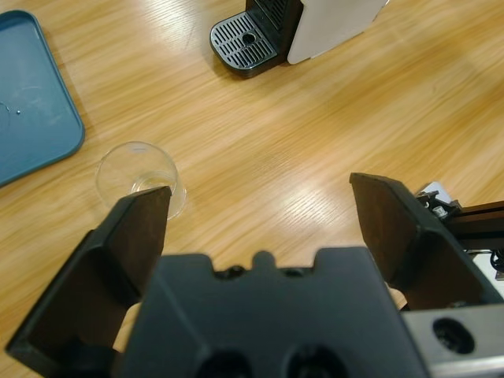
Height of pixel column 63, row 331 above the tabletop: 0.235 m
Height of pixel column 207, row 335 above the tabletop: 0.260 m
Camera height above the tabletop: 0.307 m
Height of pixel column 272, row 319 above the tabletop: 0.260 m
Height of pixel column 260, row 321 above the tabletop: 0.260 m
